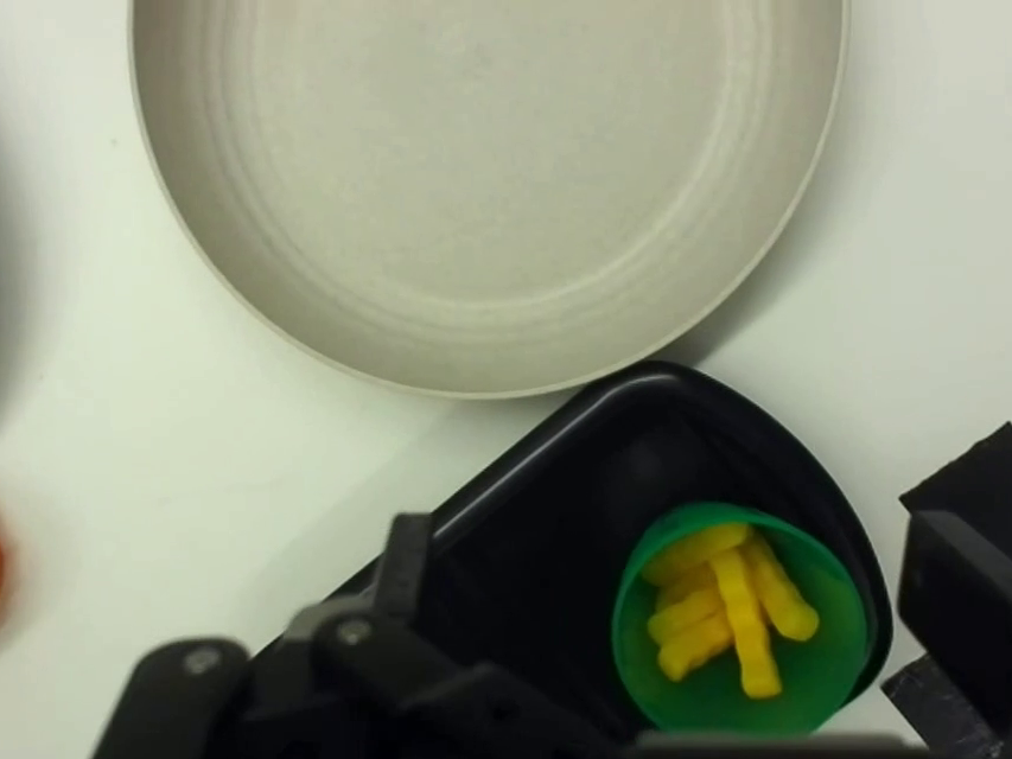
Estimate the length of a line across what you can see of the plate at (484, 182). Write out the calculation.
Physical size ~ 22.3 cm
Edge pixels: (170, 198), (799, 198)
Apparent size = 799 - 170 = 629 px
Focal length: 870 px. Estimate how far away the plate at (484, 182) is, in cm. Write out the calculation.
Distance from the camera = focal length * physical size / apparent size = 870 * 22.3 / 629 = 30.8 cm
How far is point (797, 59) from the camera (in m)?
0.30
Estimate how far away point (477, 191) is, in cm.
33.5
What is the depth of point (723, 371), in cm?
34.4
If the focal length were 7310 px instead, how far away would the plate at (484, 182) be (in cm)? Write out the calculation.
Distance from the camera = focal length * physical size / apparent size = 7310 * 22.3 / 629 = 259.2 cm
